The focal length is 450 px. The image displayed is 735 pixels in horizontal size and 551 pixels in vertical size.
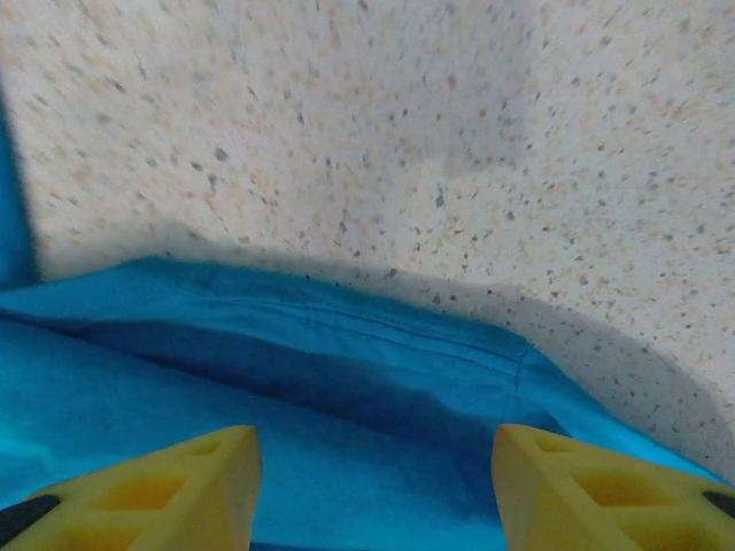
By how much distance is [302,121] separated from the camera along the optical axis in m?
0.15

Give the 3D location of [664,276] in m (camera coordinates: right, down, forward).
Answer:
(0.121, -0.002, 0.183)

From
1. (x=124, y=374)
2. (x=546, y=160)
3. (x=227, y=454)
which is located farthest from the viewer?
(x=546, y=160)

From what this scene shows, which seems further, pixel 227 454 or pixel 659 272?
pixel 659 272

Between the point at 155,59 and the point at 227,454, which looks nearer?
the point at 227,454

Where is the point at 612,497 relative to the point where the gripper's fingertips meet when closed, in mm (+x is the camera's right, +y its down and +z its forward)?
(38, 1, -21)

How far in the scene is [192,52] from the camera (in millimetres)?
145

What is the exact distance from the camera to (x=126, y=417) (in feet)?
0.44

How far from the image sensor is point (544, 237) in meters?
0.17

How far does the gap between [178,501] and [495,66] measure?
0.533ft

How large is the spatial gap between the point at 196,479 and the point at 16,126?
0.14 m

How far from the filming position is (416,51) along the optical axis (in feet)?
0.51

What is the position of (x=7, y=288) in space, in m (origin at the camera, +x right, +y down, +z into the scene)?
(-0.115, 0.003, 0.141)

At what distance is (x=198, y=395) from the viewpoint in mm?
141

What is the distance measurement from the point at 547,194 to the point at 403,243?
59 millimetres

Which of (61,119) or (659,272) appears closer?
(61,119)

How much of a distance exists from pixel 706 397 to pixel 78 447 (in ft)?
0.79

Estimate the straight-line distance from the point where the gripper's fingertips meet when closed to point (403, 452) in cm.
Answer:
6.8

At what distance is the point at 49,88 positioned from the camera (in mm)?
141

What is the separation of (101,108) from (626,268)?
0.655ft

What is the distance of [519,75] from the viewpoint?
162 mm

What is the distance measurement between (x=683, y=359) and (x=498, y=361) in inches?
3.68

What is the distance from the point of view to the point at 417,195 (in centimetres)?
16.3

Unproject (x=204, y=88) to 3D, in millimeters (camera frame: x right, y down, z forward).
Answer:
(-54, -63, 147)

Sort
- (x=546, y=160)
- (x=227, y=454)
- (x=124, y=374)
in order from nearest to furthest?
(x=227, y=454)
(x=124, y=374)
(x=546, y=160)

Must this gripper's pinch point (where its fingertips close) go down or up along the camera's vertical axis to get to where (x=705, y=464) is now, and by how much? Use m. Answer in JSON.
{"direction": "down", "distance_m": 0.048}

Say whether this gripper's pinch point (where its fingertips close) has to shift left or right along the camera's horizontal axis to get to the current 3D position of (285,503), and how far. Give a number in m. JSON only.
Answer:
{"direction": "left", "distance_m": 0.028}
